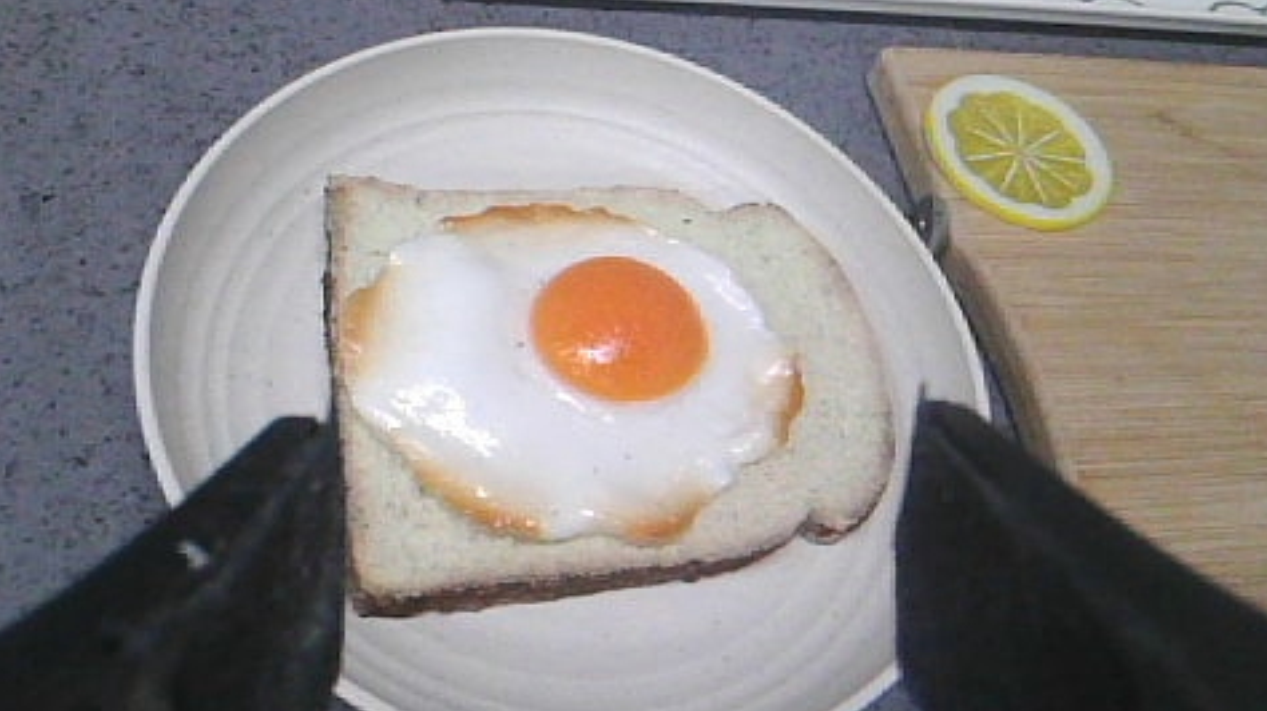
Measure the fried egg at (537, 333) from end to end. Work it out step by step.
True span ≈ 9.0 cm
Edge pixels: (439, 226), (699, 510)
Apparent span = √((699 − 439)² + (510 − 226)²) = 385 px
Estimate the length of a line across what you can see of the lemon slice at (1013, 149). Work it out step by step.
True span ≈ 5.9 cm
Edge pixels: (928, 107), (1107, 196)
Apparent span = √((1107 − 928)² + (196 − 107)²) = 200 px
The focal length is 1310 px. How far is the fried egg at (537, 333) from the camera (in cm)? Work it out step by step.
Depth = focal length × true span / apparent span = 1310 × 9.0 / 385 = 30.6 cm
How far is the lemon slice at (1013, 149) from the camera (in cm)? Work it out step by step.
Depth = focal length × true span / apparent span = 1310 × 5.9 / 200 = 38.6 cm
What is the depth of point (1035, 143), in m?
0.40
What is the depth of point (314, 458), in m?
0.10
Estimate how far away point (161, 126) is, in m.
0.35
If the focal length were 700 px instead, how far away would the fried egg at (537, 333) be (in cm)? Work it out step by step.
Depth = focal length × true span / apparent span = 700 × 9.0 / 385 = 16.4 cm
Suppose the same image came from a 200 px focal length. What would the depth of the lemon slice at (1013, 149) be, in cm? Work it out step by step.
Depth = focal length × true span / apparent span = 200 × 5.9 / 200 = 5.9 cm
